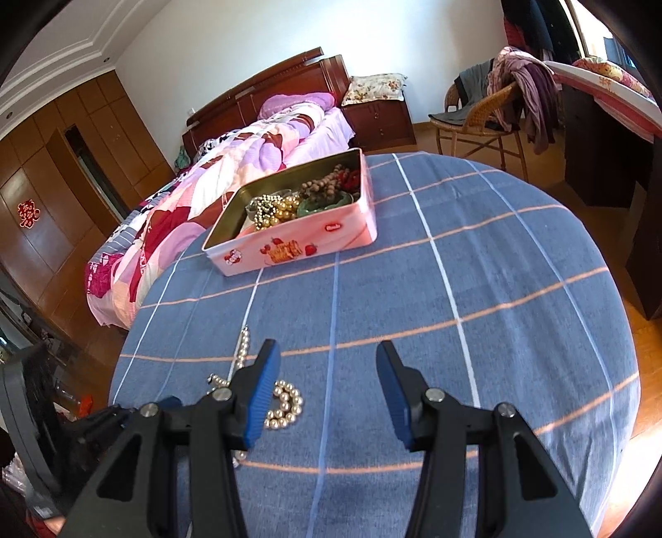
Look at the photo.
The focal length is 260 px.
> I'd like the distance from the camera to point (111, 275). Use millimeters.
About 908 millimeters
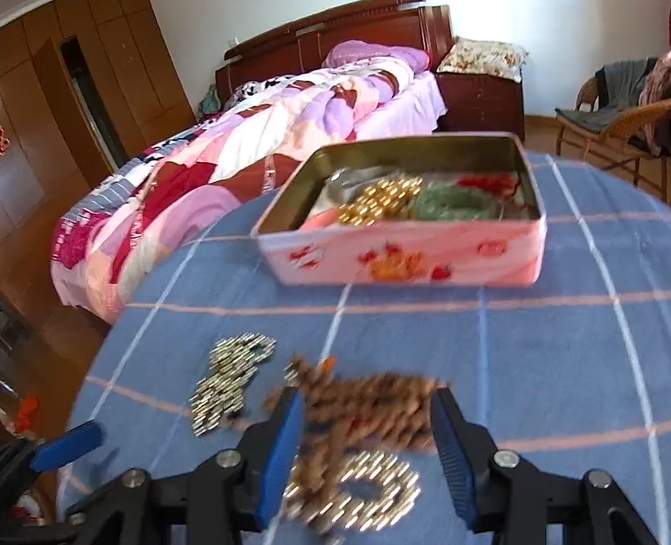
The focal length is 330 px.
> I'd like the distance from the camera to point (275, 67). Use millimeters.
About 2274 millimeters
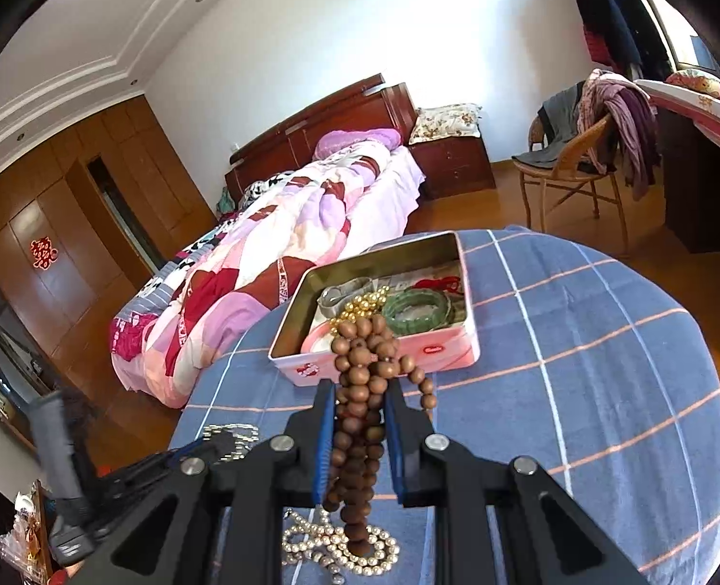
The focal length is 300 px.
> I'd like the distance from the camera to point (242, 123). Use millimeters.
About 2491 millimeters
